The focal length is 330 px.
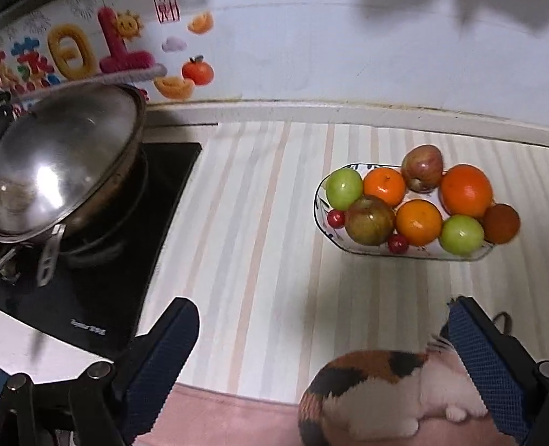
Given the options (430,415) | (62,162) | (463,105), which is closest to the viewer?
(430,415)

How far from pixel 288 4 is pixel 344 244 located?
14.34 inches

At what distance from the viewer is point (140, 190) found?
48.3cm

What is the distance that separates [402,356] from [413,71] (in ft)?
1.450

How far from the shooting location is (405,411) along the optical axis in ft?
1.042

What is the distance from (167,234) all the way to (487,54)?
0.593m

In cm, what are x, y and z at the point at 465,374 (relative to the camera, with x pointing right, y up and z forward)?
(22.6, -19.1, 32.5)

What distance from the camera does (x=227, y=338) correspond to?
40.0 centimetres

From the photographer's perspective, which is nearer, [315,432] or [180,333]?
[180,333]

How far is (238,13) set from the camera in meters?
0.444

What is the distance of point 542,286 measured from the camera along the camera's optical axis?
0.362 metres

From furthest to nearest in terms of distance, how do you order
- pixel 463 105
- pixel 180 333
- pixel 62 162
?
pixel 463 105
pixel 62 162
pixel 180 333

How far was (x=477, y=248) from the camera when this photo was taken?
37.3 centimetres

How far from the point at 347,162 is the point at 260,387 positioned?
0.371 metres

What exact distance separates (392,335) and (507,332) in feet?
0.530

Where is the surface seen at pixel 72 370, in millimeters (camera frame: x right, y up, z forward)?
(-307, -217, 391)

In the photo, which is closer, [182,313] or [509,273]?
[182,313]

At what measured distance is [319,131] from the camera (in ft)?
1.915

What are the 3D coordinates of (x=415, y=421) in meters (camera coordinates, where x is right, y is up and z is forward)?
(0.152, -0.234, 0.308)

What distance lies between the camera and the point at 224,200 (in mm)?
521

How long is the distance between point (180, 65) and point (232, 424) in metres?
0.573

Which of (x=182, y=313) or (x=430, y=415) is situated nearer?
(x=182, y=313)

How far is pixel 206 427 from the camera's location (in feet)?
1.111
